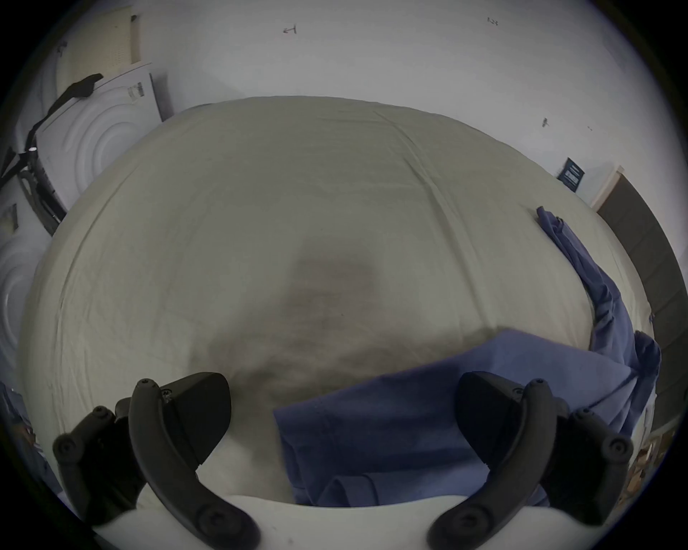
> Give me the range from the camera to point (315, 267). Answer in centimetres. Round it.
12
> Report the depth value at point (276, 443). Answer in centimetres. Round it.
6
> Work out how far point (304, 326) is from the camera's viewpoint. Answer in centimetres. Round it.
10
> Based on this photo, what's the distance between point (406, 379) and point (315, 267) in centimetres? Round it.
8
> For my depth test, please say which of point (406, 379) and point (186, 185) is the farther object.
point (186, 185)
